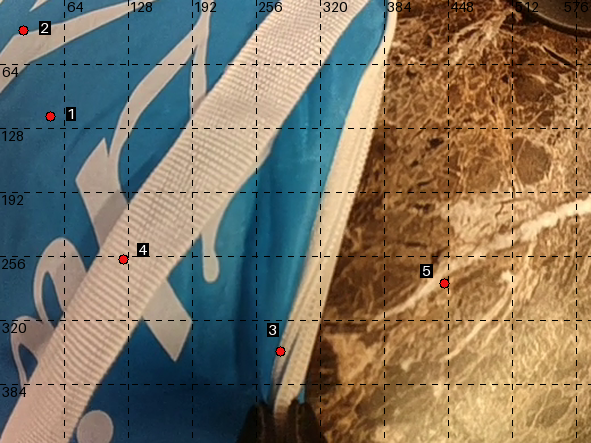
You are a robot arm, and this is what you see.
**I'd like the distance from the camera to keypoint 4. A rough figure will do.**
4 inches.

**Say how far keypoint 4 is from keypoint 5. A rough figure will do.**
4 inches.

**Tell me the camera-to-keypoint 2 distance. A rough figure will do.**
4 inches.

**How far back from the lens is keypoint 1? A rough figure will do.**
4 inches.

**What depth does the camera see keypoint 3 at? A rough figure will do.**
3 inches.

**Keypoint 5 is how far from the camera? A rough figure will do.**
4 inches.

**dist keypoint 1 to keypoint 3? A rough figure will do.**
4 inches.

